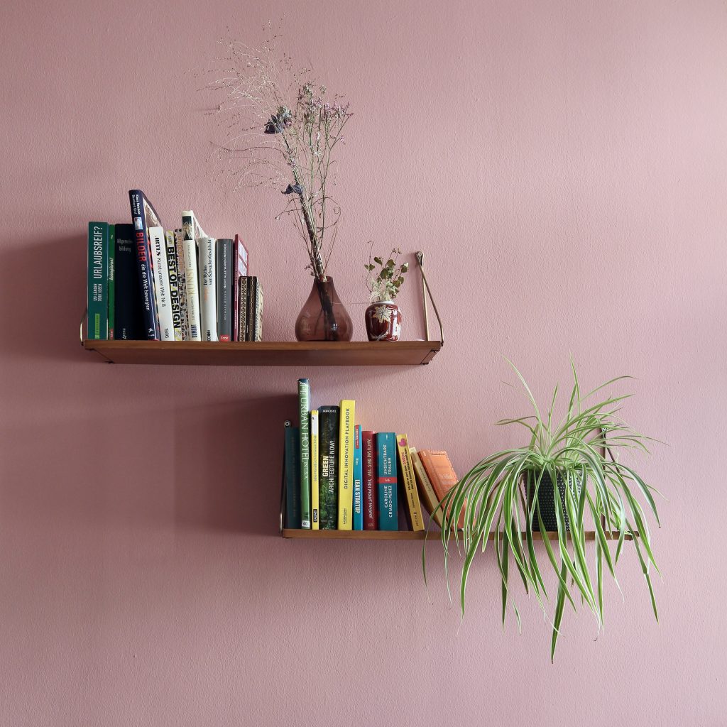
Input: I'd like the real length of the green book located at (305, 450), please. Report lengths in metres. Format: JSON
Output: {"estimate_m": 0.30}
Input: real length of the white book located at (192, 272) (metres)? Format: JSON
Output: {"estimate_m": 0.26}
Input: The hardcover book located at (145, 260) from the red book located at (237, 275), distance (metres)? Format: JSON
Output: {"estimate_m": 0.19}
Input: How much does the red book located at (237, 275) measure along its longest side (metres)? Format: JSON
Output: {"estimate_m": 0.22}
